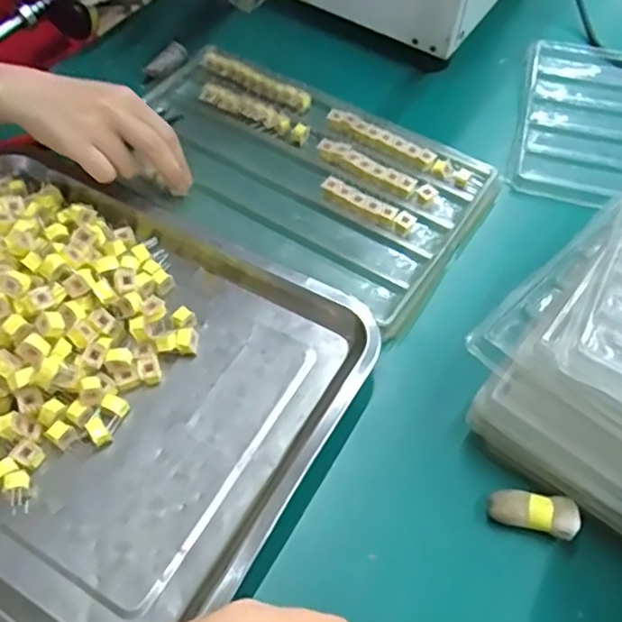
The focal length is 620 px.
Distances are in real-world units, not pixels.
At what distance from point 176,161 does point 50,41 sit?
1.230 feet

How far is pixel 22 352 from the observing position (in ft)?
1.306

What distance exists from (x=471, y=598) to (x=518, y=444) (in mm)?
95

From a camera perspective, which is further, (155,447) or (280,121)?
(280,121)

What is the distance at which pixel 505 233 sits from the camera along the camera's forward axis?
0.527 m

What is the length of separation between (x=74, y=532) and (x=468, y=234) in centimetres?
36.4

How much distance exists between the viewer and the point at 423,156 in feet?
1.785

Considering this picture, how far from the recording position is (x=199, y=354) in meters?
0.447

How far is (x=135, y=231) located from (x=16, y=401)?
17.2cm

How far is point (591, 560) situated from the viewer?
37.0 cm

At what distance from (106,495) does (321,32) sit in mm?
490

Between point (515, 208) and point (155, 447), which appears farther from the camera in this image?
point (515, 208)

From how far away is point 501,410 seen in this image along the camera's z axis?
15.02 inches

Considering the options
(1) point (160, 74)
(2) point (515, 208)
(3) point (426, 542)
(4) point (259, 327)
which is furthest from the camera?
(1) point (160, 74)

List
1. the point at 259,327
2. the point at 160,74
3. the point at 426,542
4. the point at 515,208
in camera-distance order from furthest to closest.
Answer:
the point at 160,74, the point at 515,208, the point at 259,327, the point at 426,542

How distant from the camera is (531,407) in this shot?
1.244ft

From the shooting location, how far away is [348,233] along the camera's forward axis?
1.731ft

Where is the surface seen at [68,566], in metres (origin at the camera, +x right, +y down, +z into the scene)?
(-0.141, 0.148, 0.359)

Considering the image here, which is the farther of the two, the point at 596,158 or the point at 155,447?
the point at 596,158

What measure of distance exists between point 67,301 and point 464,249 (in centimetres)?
30.8

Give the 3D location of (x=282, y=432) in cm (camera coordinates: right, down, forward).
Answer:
(-1.9, 8.0, 40.8)

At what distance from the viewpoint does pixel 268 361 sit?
0.444m

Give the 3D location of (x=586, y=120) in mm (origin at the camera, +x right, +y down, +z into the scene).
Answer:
(261, -181, 587)
